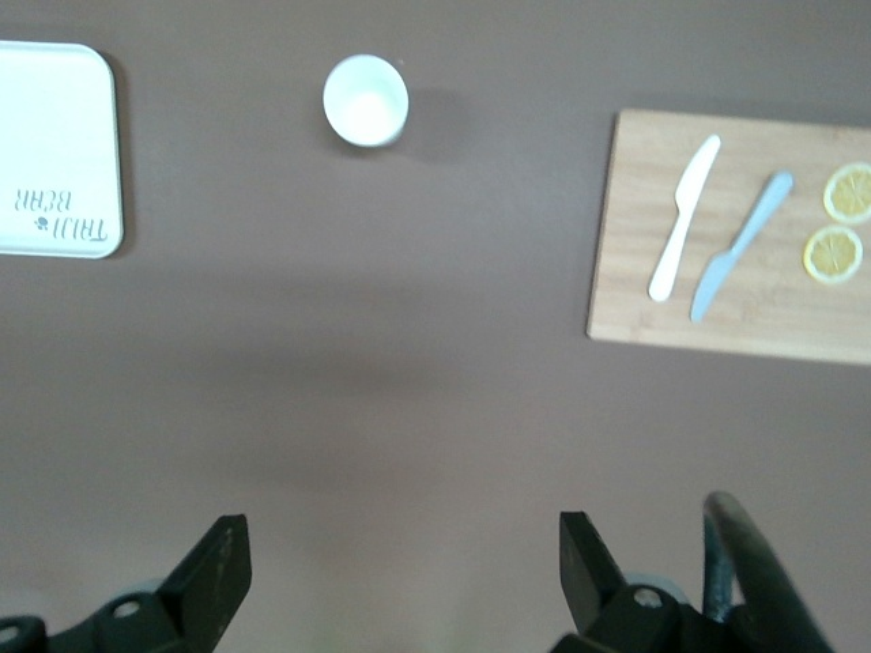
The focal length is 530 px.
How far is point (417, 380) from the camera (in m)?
0.60
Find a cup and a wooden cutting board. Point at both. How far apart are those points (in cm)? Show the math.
Cup: at (364, 89), depth ≈ 49.8 cm
Wooden cutting board: at (769, 309), depth ≈ 55.7 cm
Gap in the image plane ≈ 47.2 cm
Depth gap = 55.7 - 49.8 = 5.9 cm
Straight-line distance = √(gap in the image plane² + depth gap²) = √(47.2² + 5.9²) = 47.6 cm
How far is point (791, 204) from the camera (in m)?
0.54
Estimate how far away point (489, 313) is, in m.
0.58
